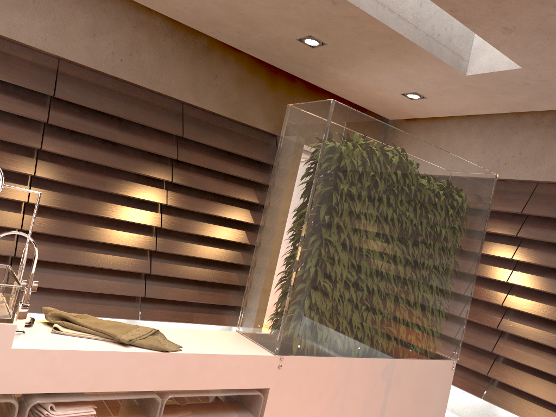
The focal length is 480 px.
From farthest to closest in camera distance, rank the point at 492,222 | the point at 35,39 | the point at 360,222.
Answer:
1. the point at 492,222
2. the point at 35,39
3. the point at 360,222

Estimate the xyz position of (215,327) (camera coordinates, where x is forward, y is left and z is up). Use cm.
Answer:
(446, 58, -110)

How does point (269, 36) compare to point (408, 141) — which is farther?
point (269, 36)

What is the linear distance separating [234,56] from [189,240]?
1.63m

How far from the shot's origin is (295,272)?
2.20 meters

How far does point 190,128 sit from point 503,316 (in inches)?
117

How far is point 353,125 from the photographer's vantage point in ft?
7.56

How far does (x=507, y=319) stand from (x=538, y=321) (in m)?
0.23

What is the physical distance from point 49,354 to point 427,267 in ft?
6.47

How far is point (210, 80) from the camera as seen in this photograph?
406 centimetres

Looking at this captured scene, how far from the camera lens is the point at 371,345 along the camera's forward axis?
254 centimetres

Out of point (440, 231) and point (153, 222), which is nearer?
point (440, 231)

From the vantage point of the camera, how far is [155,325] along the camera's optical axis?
4.11m

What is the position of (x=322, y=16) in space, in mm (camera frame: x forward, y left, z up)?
(2961, -275, 1184)

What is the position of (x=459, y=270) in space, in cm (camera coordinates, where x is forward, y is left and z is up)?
(292, -110, -37)

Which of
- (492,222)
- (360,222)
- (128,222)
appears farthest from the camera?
(492,222)

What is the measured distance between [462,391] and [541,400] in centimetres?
70

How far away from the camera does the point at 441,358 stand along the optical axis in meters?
2.91

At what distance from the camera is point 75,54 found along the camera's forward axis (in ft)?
11.3

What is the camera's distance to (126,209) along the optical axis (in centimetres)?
373

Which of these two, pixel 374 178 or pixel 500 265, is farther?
pixel 500 265

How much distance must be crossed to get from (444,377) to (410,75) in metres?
2.14

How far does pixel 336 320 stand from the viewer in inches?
93.5
